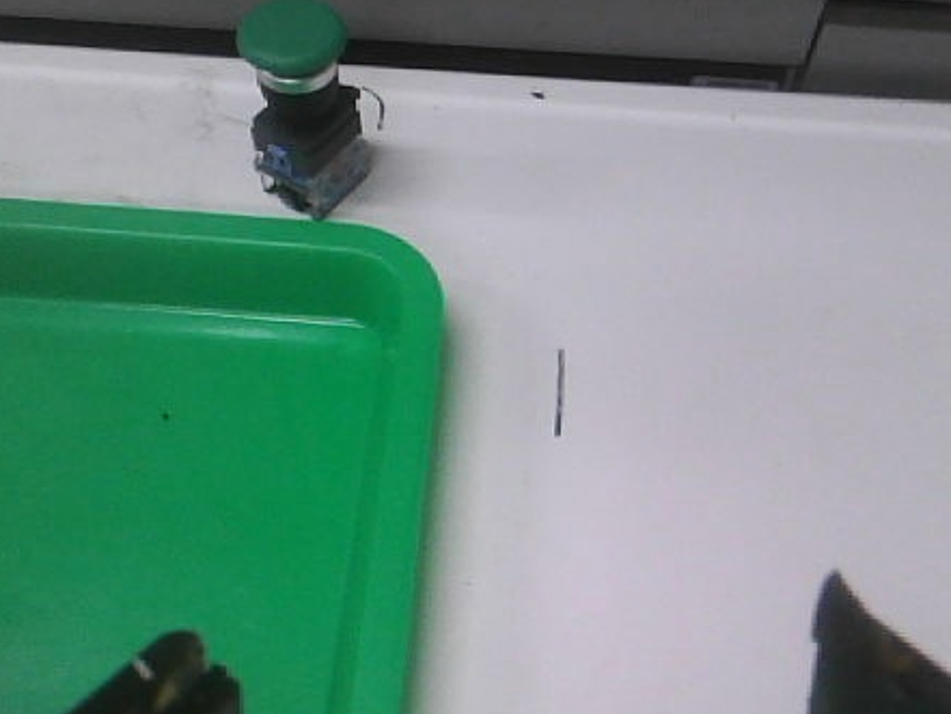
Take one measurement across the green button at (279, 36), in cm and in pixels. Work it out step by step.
Real span ≈ 3.7 cm
Edge pixels: (238, 36), (346, 36)
Apparent span = 346 - 238 = 108 px
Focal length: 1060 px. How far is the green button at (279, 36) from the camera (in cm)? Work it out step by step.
Depth = focal length × real span / apparent span = 1060 × 3.7 / 108 = 36.3 cm
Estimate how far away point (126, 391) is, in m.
0.37
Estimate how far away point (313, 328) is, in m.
0.39
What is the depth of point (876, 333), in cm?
40.2
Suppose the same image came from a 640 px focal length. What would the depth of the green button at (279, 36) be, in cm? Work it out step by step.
Depth = focal length × real span / apparent span = 640 × 3.7 / 108 = 21.9 cm
